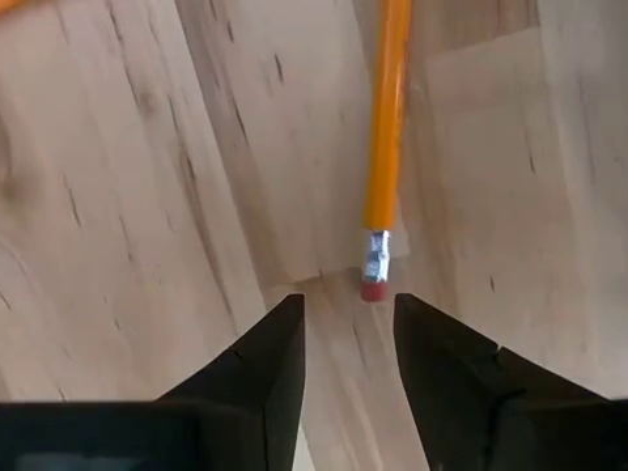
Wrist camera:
In end-effector coordinates, the vertical delta from the gripper's pointing axis to the yellow-orange pencil located at (378, 244) is 0.5 inches up.
The gripper's remaining advance to be level with the yellow-orange pencil located at (378, 244) is 0.4 inches.
